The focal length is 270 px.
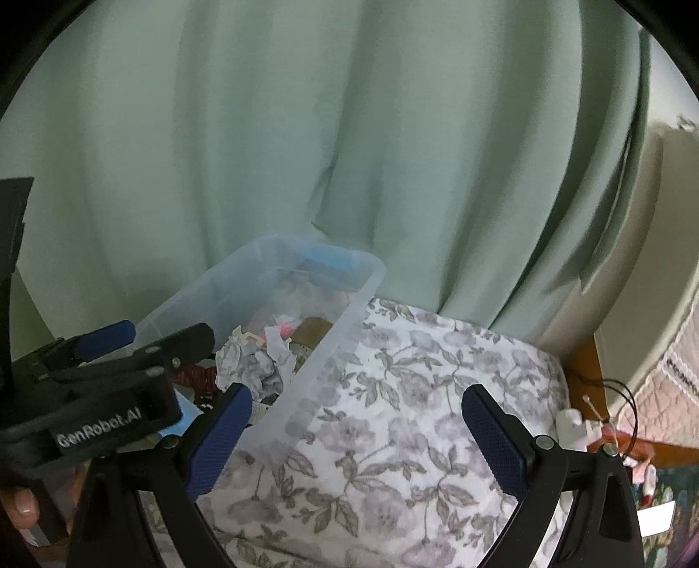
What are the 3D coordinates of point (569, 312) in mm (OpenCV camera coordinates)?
(425, 12, 406)

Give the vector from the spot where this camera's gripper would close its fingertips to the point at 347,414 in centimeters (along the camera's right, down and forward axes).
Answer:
(-1.0, 11.8, 23.3)

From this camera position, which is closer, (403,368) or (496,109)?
(496,109)

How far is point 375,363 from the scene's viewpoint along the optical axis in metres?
0.437

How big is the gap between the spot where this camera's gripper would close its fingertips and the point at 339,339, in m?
0.133

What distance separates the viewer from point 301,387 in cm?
21.4

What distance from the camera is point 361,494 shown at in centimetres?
27.3

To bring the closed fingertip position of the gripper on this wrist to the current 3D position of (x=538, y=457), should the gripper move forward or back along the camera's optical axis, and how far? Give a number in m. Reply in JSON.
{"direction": "back", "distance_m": 0.070}

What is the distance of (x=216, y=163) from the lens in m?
0.357

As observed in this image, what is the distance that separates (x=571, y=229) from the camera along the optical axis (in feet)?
0.955

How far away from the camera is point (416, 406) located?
0.378 metres

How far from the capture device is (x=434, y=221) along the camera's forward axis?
0.412 meters

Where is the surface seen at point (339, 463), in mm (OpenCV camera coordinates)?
(-18, 201, 305)

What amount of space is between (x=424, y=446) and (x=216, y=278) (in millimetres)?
368

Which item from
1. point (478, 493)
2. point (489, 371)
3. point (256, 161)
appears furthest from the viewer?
point (489, 371)

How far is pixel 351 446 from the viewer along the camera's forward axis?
0.325 meters

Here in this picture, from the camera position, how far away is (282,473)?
0.285 meters

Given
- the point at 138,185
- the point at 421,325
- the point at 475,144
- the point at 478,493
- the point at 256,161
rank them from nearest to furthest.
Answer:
the point at 138,185, the point at 478,493, the point at 475,144, the point at 256,161, the point at 421,325

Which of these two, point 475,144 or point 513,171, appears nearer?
point 513,171

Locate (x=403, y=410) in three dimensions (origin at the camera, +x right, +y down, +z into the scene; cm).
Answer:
(7.3, 15.2, 37.1)

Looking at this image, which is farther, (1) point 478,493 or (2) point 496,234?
(2) point 496,234

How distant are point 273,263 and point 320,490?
13.78 inches

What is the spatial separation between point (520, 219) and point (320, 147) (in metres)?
0.336

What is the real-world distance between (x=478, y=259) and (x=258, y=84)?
0.438 m

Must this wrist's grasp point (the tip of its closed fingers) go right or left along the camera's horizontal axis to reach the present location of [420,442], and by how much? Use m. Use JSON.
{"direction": "right", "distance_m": 0.092}

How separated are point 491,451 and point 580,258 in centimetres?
42.9

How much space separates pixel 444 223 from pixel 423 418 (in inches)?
12.29
